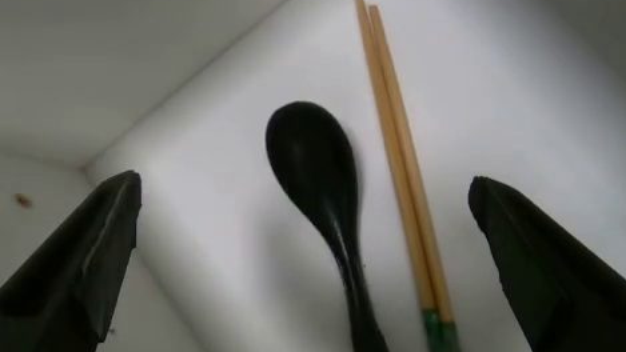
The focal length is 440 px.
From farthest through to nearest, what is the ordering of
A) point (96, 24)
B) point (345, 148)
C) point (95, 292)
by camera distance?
point (345, 148)
point (96, 24)
point (95, 292)

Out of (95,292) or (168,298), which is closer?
(95,292)

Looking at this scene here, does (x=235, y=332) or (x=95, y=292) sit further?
(x=235, y=332)

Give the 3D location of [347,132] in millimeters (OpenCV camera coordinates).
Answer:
(17, -21, 222)

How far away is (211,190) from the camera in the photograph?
23.4 centimetres

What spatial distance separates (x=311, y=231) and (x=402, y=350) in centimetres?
7.2

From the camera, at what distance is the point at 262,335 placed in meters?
0.223

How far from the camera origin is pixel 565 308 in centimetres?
8.3

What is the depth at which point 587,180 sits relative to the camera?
204 mm

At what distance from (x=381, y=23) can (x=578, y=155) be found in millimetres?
110

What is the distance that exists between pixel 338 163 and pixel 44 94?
133mm

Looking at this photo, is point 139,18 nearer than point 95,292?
No

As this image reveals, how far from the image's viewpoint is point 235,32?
0.749ft

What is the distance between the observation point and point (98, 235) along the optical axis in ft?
0.290

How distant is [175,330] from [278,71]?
144 millimetres

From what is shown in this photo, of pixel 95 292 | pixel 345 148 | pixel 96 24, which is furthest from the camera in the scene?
pixel 345 148

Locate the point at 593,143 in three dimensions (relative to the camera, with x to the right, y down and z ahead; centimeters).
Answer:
(12.5, -1.4, 20.6)

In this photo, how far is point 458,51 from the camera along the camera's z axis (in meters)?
0.219

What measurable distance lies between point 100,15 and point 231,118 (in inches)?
3.41

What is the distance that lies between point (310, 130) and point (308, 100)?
0.023m

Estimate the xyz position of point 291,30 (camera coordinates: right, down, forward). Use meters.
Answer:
(-0.011, -0.076, 0.232)

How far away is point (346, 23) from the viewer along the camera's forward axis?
228 millimetres

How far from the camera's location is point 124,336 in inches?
6.73
